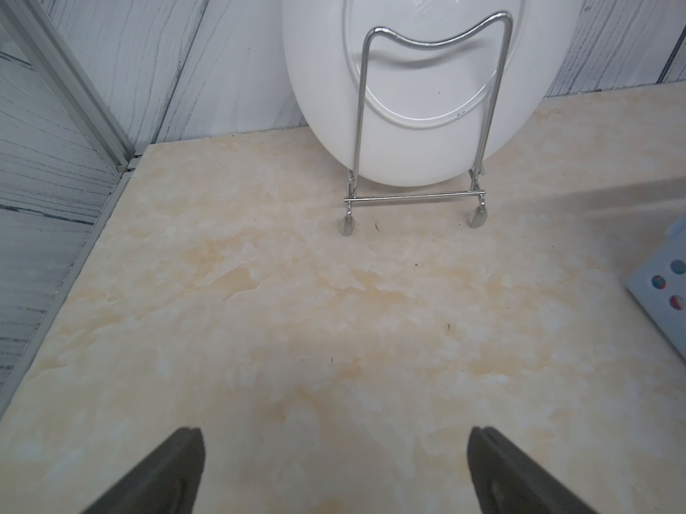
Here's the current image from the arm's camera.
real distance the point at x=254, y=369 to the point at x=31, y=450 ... 140 mm
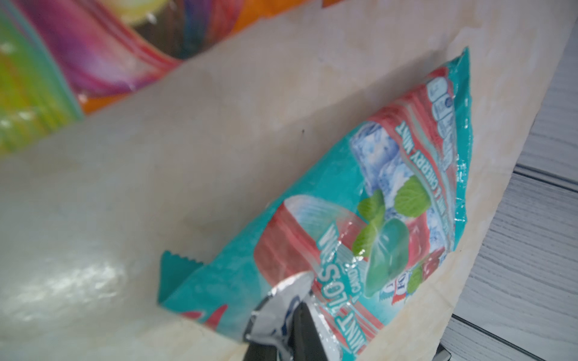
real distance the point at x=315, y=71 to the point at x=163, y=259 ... 85 mm
